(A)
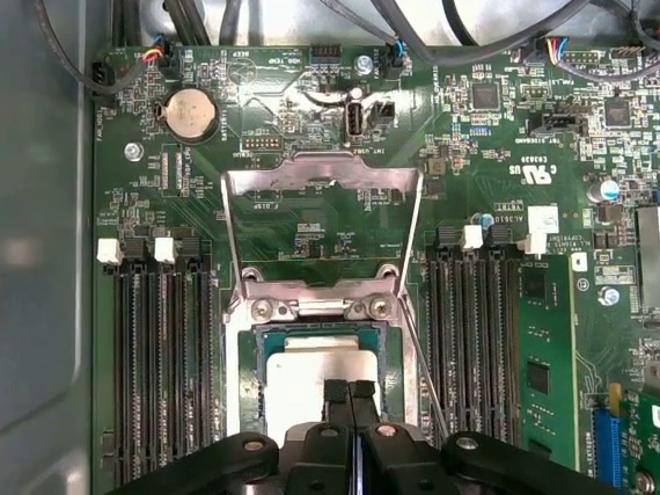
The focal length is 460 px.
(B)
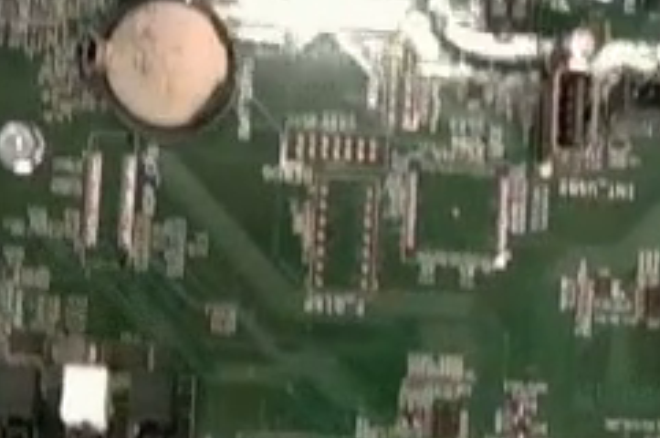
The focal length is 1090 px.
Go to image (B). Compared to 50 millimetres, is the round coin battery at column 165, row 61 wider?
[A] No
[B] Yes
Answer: [A] No
